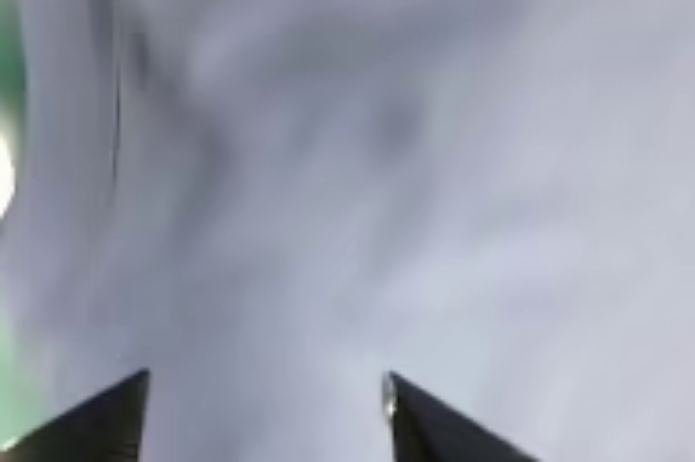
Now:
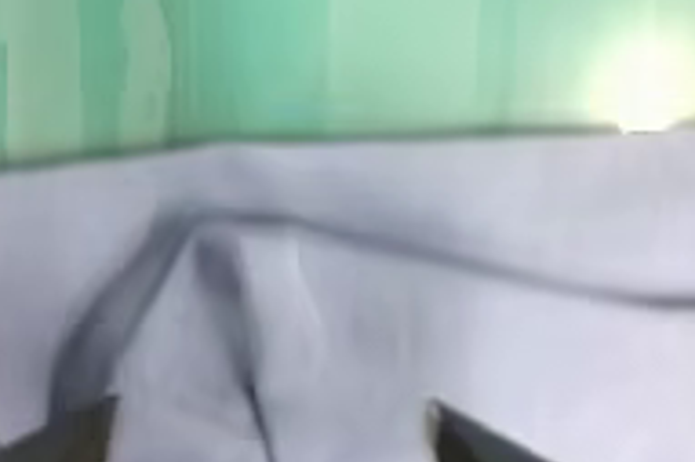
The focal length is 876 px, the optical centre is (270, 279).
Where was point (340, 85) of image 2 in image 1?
out of view
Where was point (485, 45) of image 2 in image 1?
out of view
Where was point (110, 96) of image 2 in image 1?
out of view
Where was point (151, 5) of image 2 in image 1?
out of view
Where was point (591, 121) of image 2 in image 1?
out of view
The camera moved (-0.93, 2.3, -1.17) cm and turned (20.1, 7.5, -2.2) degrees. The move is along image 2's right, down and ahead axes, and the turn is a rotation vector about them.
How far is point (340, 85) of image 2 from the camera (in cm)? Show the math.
In image 1: out of view, so can't triangulate
Depth ≈ 26.4 cm
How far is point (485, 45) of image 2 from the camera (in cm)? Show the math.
In image 1: out of view, so can't triangulate
Depth ≈ 27.8 cm
